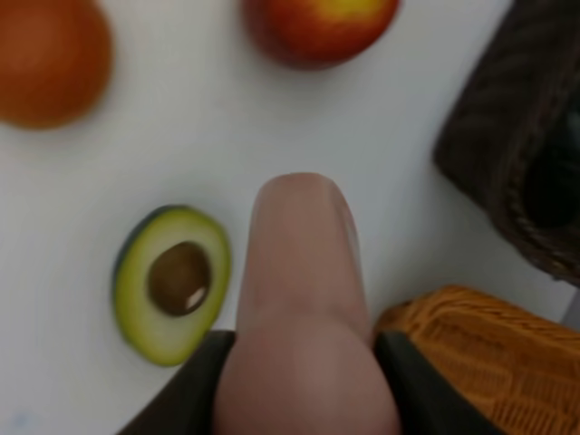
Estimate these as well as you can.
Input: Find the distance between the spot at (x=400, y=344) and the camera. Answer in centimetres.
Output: approx. 10.9 centimetres
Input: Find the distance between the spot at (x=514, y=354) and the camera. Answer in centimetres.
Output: approx. 40.9 centimetres
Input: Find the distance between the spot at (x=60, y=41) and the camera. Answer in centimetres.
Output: approx. 22.7 centimetres
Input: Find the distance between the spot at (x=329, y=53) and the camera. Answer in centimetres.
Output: approx. 25.8 centimetres
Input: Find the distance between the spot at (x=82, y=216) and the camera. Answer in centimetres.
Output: approx. 29.2 centimetres
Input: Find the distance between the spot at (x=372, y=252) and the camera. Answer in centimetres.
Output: approx. 36.0 centimetres
